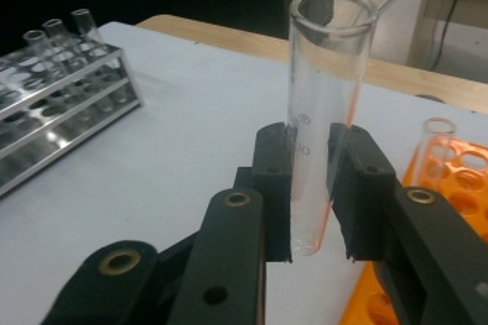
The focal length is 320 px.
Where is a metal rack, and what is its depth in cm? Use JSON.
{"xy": [46, 125], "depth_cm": 29.6}
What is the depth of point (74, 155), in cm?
32.4
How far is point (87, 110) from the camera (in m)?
0.334
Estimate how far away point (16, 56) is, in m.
0.327
